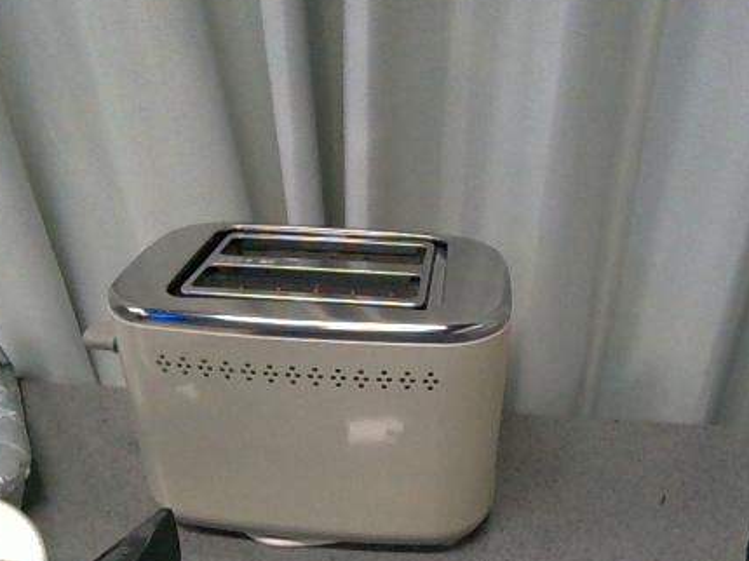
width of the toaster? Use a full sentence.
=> Width-wise, the toaster comes in at 23.2 centimeters.
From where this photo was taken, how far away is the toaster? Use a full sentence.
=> The toaster sits 40.8 centimeters from the camera.
